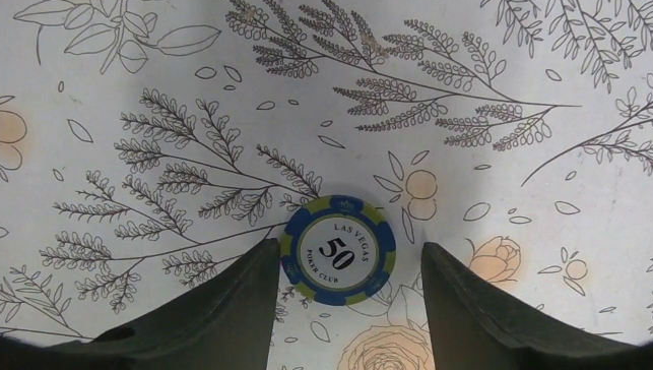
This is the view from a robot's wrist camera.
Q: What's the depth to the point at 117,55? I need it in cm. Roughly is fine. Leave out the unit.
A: 14
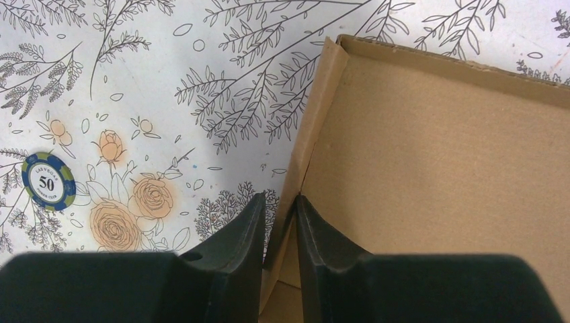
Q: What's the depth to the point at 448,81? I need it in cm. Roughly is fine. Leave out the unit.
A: 12
